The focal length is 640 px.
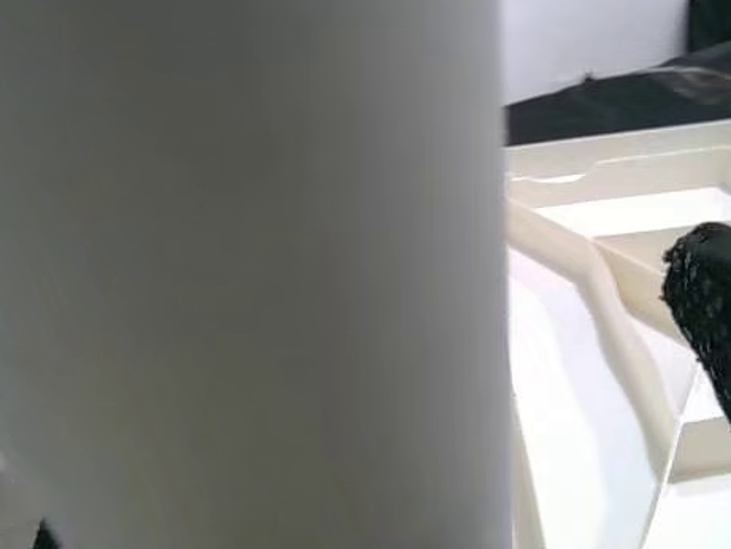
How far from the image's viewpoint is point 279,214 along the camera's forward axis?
47 millimetres

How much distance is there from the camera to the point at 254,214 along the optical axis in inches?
1.83

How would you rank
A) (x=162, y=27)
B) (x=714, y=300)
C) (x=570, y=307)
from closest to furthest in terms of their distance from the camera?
(x=162, y=27) < (x=714, y=300) < (x=570, y=307)

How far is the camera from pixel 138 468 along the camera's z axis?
0.056m

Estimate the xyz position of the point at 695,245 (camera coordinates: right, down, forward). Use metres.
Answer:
(0.048, -0.004, 0.090)

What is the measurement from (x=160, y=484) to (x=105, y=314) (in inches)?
0.66

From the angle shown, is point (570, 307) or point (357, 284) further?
point (570, 307)

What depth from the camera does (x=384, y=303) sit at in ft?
0.171

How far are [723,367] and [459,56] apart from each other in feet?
0.193

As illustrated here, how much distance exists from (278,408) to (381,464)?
1.2 cm

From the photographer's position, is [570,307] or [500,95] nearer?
[500,95]

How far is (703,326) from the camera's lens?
0.282 feet

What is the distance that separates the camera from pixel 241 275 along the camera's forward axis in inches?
1.90

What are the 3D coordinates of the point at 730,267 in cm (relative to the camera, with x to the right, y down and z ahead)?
(4.8, -0.1, 8.1)

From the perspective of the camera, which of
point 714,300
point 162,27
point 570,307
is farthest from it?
point 570,307

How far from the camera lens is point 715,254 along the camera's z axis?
0.085 m

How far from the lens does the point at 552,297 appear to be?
0.397 m

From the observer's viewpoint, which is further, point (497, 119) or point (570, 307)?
point (570, 307)

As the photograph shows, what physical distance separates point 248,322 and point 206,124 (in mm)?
15

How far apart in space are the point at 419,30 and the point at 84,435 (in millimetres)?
42

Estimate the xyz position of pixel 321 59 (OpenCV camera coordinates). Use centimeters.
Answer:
(-0.3, -1.4, 4.4)

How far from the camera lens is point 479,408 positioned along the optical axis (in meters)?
0.062

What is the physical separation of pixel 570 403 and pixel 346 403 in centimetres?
29.7
